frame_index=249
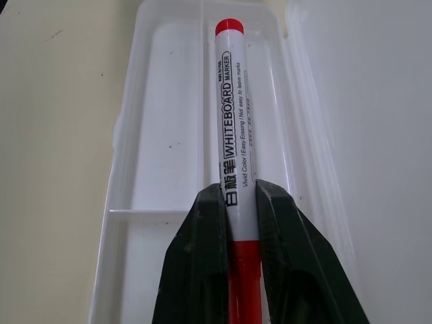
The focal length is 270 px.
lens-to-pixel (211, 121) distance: 15.2 centimetres.
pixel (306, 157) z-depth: 14.3 centimetres.
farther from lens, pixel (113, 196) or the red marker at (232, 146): Pixel (113, 196).
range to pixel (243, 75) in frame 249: 10.7 centimetres.
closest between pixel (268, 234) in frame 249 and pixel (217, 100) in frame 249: Pixel (268, 234) in frame 249.
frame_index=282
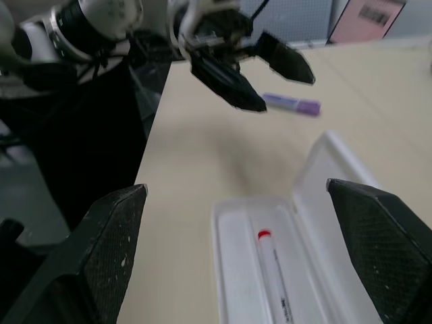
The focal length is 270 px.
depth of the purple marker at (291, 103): 46.4 centimetres.
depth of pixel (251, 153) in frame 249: 9.8 centimetres.
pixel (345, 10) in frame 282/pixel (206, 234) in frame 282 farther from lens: Pixel (345, 10) in frame 282.
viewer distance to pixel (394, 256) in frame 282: 6.5 centimetres.
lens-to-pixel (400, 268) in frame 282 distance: 6.3 centimetres.
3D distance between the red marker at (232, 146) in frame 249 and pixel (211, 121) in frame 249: 5.9 centimetres.
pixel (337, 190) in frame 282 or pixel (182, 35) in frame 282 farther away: Pixel (182, 35) in frame 282.
